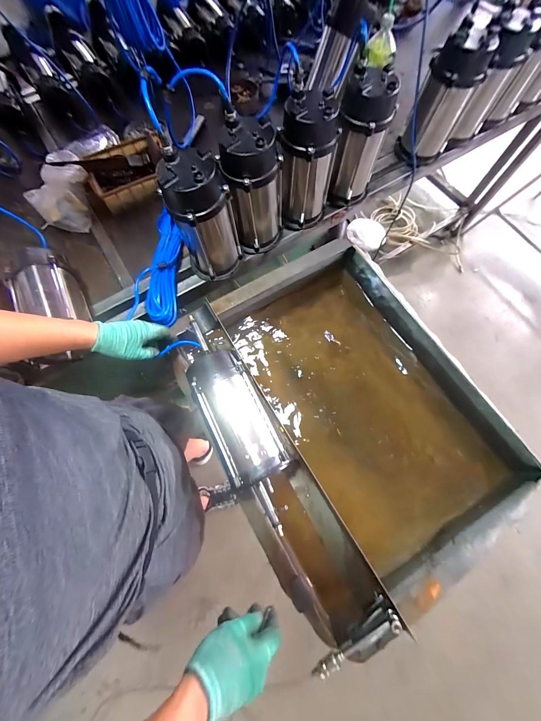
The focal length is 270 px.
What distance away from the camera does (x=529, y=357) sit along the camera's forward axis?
4.482 feet

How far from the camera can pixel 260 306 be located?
75.5 centimetres

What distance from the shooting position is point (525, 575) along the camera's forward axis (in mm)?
1188

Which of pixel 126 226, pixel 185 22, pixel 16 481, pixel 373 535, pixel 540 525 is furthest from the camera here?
pixel 540 525

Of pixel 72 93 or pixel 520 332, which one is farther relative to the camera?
pixel 520 332

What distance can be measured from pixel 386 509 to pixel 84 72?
1603 mm

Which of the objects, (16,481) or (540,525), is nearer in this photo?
(16,481)

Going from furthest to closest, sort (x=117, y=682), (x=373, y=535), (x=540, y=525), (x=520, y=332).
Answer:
(x=520, y=332), (x=540, y=525), (x=117, y=682), (x=373, y=535)

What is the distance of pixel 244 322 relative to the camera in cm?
73.9

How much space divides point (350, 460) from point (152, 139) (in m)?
1.06

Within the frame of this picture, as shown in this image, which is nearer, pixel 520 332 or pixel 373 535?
pixel 373 535

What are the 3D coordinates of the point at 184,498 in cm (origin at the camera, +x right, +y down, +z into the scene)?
(-14.9, 23.9, 46.2)

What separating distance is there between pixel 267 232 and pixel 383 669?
223.9cm

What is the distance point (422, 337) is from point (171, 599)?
4.642ft

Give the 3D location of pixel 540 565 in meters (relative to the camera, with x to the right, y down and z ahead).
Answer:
(1.189, 0.903, 1.174)

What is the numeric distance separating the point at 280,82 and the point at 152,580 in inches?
52.57

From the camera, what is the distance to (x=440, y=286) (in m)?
1.57

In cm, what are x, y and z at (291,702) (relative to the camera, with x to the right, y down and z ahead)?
(11.9, 192.6, 150.1)

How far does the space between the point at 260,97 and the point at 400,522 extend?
4.498 ft

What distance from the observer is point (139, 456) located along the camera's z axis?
382 millimetres

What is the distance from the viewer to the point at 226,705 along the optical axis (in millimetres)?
313

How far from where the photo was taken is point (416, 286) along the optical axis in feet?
5.02

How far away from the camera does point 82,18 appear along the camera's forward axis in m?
0.94
